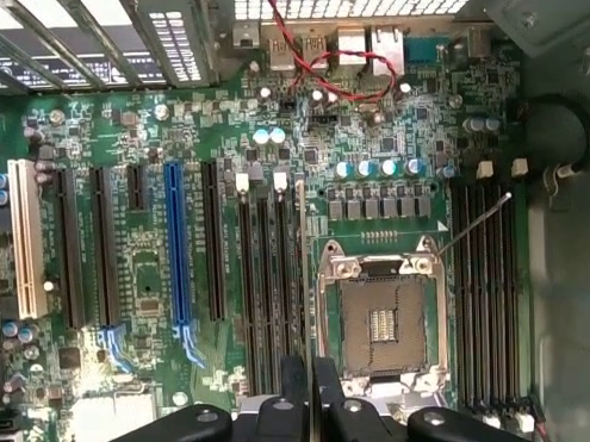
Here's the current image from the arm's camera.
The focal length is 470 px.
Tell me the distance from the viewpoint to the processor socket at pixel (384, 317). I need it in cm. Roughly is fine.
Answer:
28 centimeters
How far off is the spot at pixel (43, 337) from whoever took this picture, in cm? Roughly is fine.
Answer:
26 centimeters
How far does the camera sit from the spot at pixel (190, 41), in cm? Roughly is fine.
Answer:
20 centimeters
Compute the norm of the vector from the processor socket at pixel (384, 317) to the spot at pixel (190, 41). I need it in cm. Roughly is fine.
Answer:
18 centimeters
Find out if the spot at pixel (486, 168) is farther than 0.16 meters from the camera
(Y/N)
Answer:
Y
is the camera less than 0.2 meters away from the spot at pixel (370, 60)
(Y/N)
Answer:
N
